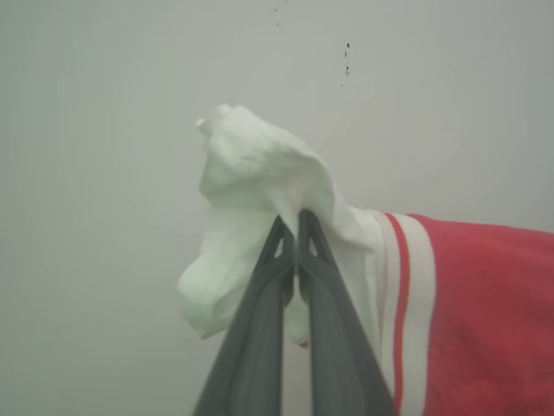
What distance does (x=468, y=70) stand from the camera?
35.3cm

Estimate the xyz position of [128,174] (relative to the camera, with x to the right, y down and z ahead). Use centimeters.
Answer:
(-16.8, -3.9, 33.4)

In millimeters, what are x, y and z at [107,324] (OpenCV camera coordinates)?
(-210, 144, 369)

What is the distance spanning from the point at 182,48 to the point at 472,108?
385 mm

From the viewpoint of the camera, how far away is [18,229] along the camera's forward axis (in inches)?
13.53

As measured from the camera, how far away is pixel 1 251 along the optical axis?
1.143ft

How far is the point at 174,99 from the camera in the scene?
31.9 cm

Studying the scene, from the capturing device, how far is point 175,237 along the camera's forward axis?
349 mm

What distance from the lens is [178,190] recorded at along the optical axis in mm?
339

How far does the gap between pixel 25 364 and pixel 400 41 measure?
0.640m

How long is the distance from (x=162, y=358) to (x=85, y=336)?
0.320 ft

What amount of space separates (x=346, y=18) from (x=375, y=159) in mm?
180

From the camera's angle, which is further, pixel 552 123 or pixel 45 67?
pixel 552 123

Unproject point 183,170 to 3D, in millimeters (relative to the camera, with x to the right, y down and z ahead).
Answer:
(-107, -43, 334)

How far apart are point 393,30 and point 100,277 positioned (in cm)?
47.6

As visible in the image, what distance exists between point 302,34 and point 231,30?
0.085 m

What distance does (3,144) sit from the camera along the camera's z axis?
324 mm

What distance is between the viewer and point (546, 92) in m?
0.356

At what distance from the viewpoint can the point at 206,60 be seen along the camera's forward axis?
1.062ft

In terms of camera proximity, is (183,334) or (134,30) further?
(183,334)
